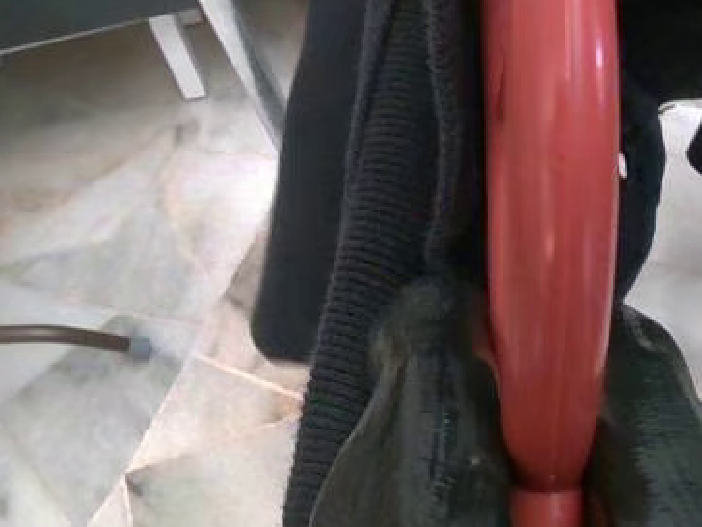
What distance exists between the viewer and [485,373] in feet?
0.222

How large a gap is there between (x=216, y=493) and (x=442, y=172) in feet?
2.910

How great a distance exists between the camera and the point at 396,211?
3.86 inches

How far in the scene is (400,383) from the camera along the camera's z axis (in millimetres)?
68

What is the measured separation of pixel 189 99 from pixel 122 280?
405 millimetres

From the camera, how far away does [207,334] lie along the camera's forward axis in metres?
1.074

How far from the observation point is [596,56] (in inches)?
2.33

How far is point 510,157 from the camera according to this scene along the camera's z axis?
62 millimetres

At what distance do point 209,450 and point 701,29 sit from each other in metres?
0.919

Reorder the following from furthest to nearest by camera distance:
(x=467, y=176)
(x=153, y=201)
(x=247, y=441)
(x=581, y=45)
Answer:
(x=153, y=201)
(x=247, y=441)
(x=467, y=176)
(x=581, y=45)

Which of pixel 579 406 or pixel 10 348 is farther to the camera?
pixel 10 348

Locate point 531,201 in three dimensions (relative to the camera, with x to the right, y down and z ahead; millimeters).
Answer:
(14, -5, 60)

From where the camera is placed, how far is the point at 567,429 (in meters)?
0.062

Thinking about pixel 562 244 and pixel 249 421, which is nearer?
pixel 562 244

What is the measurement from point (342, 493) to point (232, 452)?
0.921 metres

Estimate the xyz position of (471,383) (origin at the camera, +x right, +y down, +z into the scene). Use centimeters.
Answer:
(1.0, 1.0, 6.7)

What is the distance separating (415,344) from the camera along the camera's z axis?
0.234 ft

